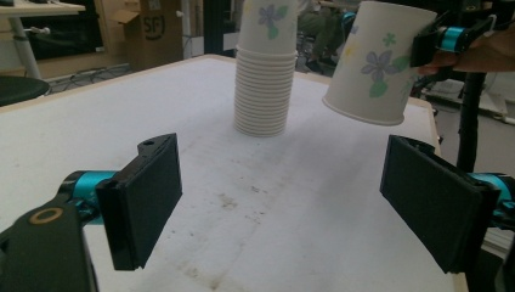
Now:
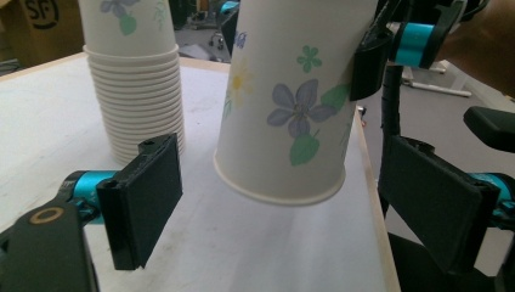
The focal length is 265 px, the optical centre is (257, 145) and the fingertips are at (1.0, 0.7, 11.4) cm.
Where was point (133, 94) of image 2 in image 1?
[264, 80]
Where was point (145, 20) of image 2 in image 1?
[283, 30]
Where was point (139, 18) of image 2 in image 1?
[280, 29]
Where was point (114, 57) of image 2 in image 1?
[259, 54]
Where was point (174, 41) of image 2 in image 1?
[295, 48]
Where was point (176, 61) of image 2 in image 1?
[294, 62]
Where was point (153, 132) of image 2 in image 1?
[270, 109]
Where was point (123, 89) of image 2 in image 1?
[259, 76]
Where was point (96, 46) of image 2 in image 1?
[248, 46]
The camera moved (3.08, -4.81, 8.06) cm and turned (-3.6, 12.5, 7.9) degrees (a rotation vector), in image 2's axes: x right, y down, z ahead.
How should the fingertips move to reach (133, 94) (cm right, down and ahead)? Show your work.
Same point in image 1: (264, 80)
Lens distortion: small
Corrected for the turn = (264, 80) rotated by (3.6, -12.5, -7.9) degrees = (195, 64)
Disparity in x = 195 - 133 = 62 px
Pixels from centre = 195 - 257 = -62 px
Depth = (focal length * move right - pixels from centre * move ahead) / disparity = (265 * 3.08 - (-62) * 8.06) / 62 = (816.2 - (-499.72)) / 62 = 1315.92 / 62 = 21.2 cm
Right of the camera ≈ -10.1 cm
Down from the camera ≈ -4.2 cm
From the fingertips = (right, down, depth) - fingertips = (-10.1, -4.2, 21.2) - (1.0, 0.7, 11.4) = (-11.1, -4.9, 9.8) cm
Between the fingers? no
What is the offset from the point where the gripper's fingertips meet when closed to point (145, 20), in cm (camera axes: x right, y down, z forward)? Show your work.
Same point in image 1: (283, 30)
Lens distortion: small
Corrected for the turn = (283, 30) rotated by (3.6, -12.5, -7.9) degrees = (207, 10)
Disparity in x = 207 - 145 = 62 px
Pixels from centre = 207 - 257 = -50 px
Depth = (focal length * move right - pixels from centre * move ahead) / disparity = (265 * 3.08 - (-50) * 8.06) / 62 = (816.2 - (-403)) / 62 = 1219.2 / 62 = 19.7 cm
Right of the camera ≈ -8.5 cm
Down from the camera ≈ -9.4 cm
From the fingertips = (right, down, depth) - fingertips = (-8.5, -9.4, 19.7) - (1.0, 0.7, 11.4) = (-9.5, -10.1, 8.3) cm
Between the fingers? no
